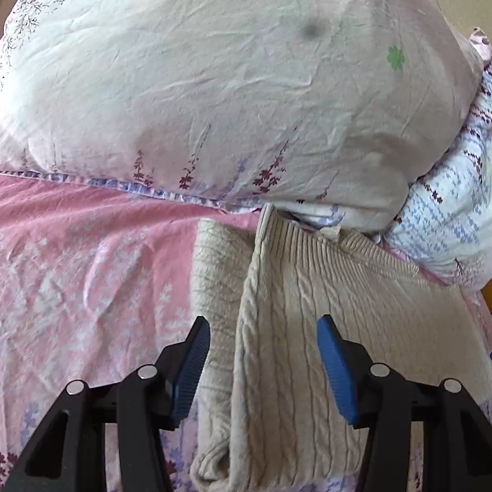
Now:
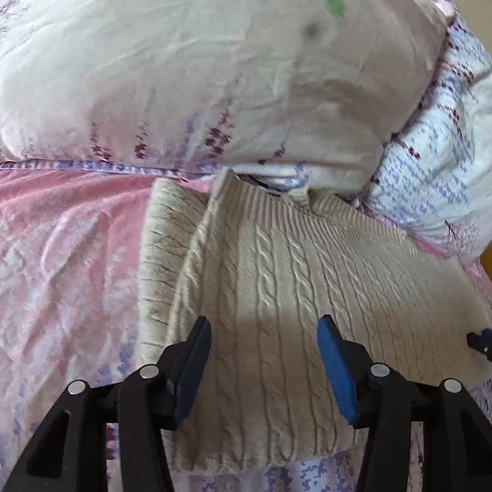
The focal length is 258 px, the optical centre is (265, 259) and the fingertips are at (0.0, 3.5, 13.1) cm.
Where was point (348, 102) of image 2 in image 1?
[389, 152]
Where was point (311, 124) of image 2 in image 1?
[355, 173]
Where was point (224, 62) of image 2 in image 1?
[286, 107]
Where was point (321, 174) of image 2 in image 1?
[354, 215]
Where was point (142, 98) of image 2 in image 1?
[197, 133]
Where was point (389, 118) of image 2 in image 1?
[420, 164]
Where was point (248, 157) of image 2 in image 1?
[289, 197]
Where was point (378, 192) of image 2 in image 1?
[399, 230]
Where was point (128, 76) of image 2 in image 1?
[184, 107]
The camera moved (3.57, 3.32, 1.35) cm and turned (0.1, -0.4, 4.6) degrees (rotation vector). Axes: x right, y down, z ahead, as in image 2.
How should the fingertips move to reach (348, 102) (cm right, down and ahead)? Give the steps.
Same point in image 1: (389, 152)
Lens distortion: too large to triangulate
Estimated depth ~ 19.4 cm
Right of the camera ~ 7.6 cm
Down from the camera ~ -14.2 cm
Offset = (right, down, depth) - fingertips = (7.6, -14.2, 19.4) - (0.0, 3.5, 13.1) = (7.6, -17.7, 6.3) cm
Would the fingertips close on that exact spot? no
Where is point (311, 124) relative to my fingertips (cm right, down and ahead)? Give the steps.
Same point in image 1: (355, 173)
Lens distortion: too large to triangulate
Estimated depth ~ 20.0 cm
Right of the camera ~ 4.1 cm
Down from the camera ~ -11.7 cm
Offset = (right, down, depth) - fingertips = (4.1, -11.7, 20.0) - (0.0, 3.5, 13.1) = (4.1, -15.2, 6.9) cm
Would the fingertips close on that exact spot? no
